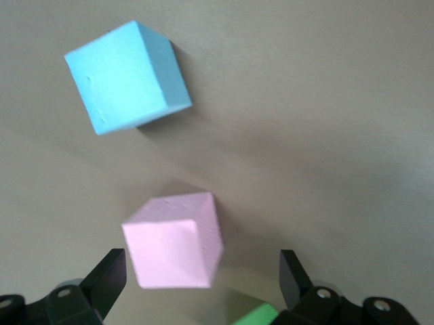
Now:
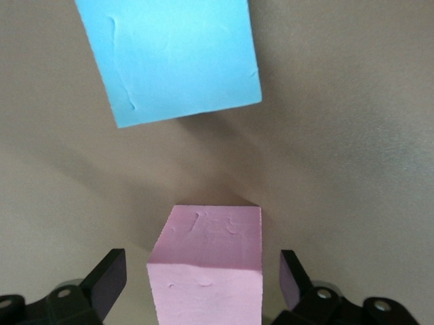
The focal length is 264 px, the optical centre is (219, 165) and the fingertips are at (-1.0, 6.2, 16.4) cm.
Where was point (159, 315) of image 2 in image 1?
[138, 270]
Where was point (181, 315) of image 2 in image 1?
[151, 267]
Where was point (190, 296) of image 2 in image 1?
[155, 250]
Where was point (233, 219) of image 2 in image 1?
[189, 200]
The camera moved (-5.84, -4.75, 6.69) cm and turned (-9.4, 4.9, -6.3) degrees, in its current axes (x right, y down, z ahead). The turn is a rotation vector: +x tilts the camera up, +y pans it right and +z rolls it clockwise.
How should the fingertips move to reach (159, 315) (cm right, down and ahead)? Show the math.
Same point in image 1: (138, 270)
Lens distortion: small
Without the rotation = (138, 270) rotated by (9.4, -4.9, 6.3) degrees = (108, 215)
Parallax in y = 215 - 315 = -100 px
Pixels from centre = 215 - 165 = 50 px
Depth = (focal length * move down - pixels from centre * move ahead) / parallax = (264 * (-4.75) - 50 * 6.69) / (-100) = (-1254 - 334.5) / (-100) = -1588.5 / (-100) = 15.9 cm
Right of the camera = (x - centre x) * depth / focal length = (159 - 219) * 15.9 / 264 = -3.6 cm
Down from the camera = (y - centre y) * depth / focal length = (315 - 165) * 15.9 / 264 = 9.0 cm
Offset = (right, down, depth) - fingertips = (-3.6, 9.0, 15.9) - (-1.0, 6.2, 16.4) = (-2.6, 2.8, -0.5) cm
Between the fingers? no
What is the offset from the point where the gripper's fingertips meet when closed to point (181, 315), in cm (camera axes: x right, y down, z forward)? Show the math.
Same point in image 1: (151, 267)
Lens distortion: small
Without the rotation = (151, 267) rotated by (9.4, -4.9, 6.3) degrees = (122, 213)
Parallax in y = 213 - 315 = -102 px
Pixels from centre = 213 - 165 = 48 px
Depth = (focal length * move down - pixels from centre * move ahead) / parallax = (264 * (-4.75) - 48 * 6.69) / (-102) = (-1254 - 321.12) / (-102) = -1575.12 / (-102) = 15.4 cm
Right of the camera ~ -2.2 cm
Down from the camera ~ 8.9 cm
Offset = (right, down, depth) - fingertips = (-2.2, 8.9, 15.4) - (-1.0, 6.2, 16.4) = (-1.2, 2.7, -1.0) cm
Between the fingers? no
